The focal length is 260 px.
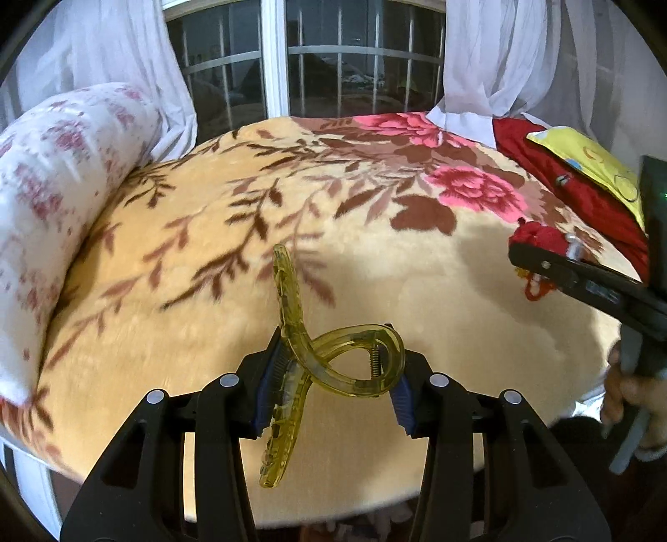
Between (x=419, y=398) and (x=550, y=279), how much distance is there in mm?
137

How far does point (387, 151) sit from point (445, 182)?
5.89 inches

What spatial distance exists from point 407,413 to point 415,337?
0.102m

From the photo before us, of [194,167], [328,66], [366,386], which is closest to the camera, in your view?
[366,386]

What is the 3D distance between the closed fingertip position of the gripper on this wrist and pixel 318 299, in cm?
7.6

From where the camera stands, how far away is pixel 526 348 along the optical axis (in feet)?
0.502

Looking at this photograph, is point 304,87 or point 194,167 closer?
point 194,167

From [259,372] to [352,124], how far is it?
0.622 meters

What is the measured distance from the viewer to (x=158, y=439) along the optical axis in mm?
45

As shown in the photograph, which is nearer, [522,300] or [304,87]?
[522,300]

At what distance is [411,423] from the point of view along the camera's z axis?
66 millimetres

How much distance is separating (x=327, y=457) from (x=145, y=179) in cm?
55.4

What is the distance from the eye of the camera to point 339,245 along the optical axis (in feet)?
0.902

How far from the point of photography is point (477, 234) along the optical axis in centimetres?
29.4

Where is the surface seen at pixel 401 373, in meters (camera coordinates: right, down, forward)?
(0.024, 0.037, 0.085)

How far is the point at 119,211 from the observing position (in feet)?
0.989

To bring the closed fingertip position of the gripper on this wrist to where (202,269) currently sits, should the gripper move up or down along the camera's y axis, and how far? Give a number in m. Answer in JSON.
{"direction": "up", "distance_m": 0.036}

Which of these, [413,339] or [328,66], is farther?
[328,66]

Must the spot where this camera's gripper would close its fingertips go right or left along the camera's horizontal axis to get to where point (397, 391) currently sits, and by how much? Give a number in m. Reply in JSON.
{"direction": "right", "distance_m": 0.023}

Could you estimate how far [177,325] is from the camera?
178 mm

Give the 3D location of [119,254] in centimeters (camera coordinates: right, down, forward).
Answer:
(-28.6, -2.1, 25.0)

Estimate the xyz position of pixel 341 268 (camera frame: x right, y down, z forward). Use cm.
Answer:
(0.6, -0.3, 24.6)

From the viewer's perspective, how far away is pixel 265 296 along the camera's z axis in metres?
0.210

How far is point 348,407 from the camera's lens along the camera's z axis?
0.135m

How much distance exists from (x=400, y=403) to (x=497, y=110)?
81.6cm

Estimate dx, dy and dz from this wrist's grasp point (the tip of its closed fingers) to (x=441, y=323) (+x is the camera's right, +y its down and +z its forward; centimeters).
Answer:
(7.9, 0.4, 4.5)

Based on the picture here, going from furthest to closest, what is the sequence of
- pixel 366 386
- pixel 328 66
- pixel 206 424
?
pixel 328 66 → pixel 366 386 → pixel 206 424
